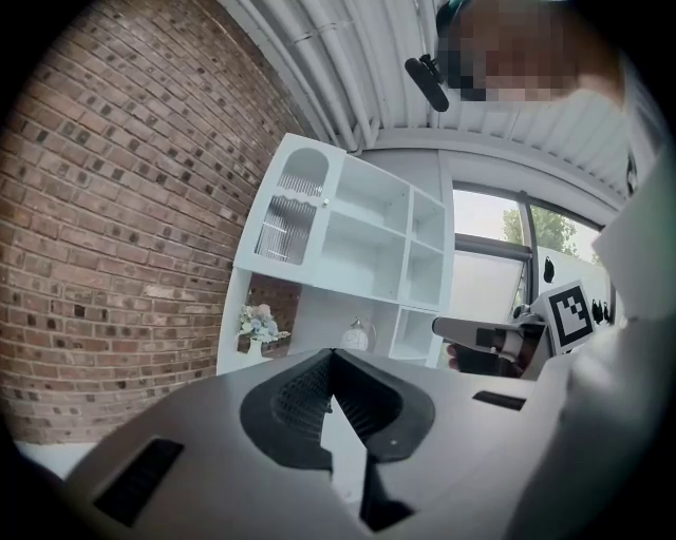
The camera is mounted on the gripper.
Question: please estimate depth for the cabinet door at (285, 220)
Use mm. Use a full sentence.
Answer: Looking through the camera, the cabinet door at (285, 220) is about 578 mm away.

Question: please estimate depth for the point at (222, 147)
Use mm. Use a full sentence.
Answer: Looking through the camera, the point at (222, 147) is about 540 mm away.

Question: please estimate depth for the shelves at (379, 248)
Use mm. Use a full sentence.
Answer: Looking through the camera, the shelves at (379, 248) is about 927 mm away.

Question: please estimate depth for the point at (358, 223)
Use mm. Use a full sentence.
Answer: Looking through the camera, the point at (358, 223) is about 697 mm away.

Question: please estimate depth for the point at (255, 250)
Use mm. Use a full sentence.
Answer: Looking through the camera, the point at (255, 250) is about 532 mm away.

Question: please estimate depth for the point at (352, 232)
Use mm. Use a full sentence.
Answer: Looking through the camera, the point at (352, 232) is about 809 mm away.

